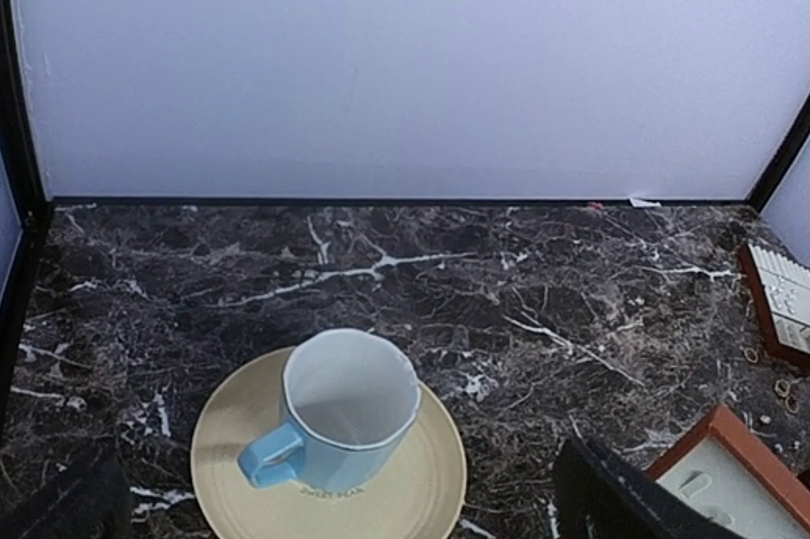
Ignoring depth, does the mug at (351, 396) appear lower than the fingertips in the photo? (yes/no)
no

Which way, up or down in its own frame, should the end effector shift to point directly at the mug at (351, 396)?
down

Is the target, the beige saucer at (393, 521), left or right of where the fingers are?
right

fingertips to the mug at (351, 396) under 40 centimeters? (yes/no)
yes

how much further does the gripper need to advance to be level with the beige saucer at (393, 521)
about 14.8 centimeters

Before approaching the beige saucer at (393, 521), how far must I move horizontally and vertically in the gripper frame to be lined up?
right by 4.0 centimeters and down by 26.0 centimeters

